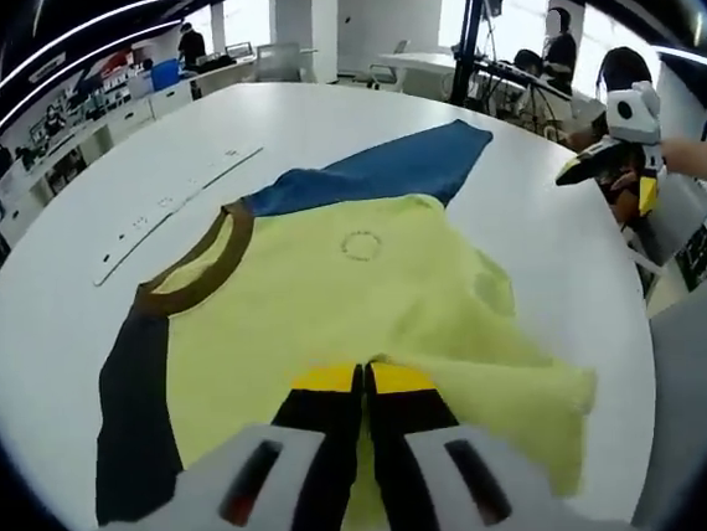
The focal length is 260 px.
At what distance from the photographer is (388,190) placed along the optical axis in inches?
10.22

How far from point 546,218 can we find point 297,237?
0.927 feet

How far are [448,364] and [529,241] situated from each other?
0.18 metres

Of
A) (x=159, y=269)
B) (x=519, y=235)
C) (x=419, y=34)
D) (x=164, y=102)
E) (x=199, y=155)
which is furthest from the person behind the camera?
(x=419, y=34)

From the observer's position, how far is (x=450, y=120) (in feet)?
1.45

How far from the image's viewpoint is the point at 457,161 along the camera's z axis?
0.32 m

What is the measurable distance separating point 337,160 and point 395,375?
0.27m

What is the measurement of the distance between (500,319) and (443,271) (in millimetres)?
56

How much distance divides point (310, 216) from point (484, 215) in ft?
0.58

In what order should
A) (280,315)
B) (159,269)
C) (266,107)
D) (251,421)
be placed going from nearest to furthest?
(251,421)
(280,315)
(159,269)
(266,107)

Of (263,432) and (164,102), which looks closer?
(263,432)

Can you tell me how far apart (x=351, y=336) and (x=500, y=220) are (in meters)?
0.20

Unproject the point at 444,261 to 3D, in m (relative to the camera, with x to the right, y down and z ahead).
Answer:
(0.068, -0.003, 0.188)

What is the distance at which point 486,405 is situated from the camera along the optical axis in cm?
10.6

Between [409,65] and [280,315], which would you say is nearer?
[280,315]

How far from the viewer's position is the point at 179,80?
145.0cm

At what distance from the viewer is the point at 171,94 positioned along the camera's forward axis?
4.520 feet

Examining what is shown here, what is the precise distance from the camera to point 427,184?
0.27 meters

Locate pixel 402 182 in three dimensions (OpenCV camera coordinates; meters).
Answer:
(0.053, -0.090, 0.271)

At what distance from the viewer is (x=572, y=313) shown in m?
0.17

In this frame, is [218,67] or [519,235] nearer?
[519,235]

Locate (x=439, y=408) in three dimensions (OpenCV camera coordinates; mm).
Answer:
(28, 48, 74)

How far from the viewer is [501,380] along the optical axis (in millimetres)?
113
